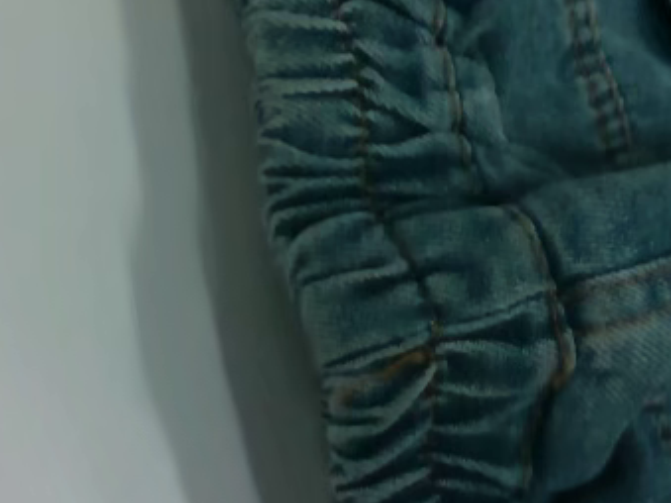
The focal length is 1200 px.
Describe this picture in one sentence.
A close-up, slightly blurry view shows a blue denim garment with a gathered elastic band and brownish stitching, lying on a plain pale surface.
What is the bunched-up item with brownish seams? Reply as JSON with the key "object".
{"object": "denim garment with a gathered elastic band"}
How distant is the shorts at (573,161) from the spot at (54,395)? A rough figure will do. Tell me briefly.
Somewhere around 12 cm.
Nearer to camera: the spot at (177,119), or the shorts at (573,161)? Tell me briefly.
Going with the spot at (177,119).
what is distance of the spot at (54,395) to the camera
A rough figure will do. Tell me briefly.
Its depth is about 18 cm.
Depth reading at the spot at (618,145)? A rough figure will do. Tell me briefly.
Maybe 26 cm.
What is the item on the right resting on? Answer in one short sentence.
The denim garment is lying on a plain pale surface.
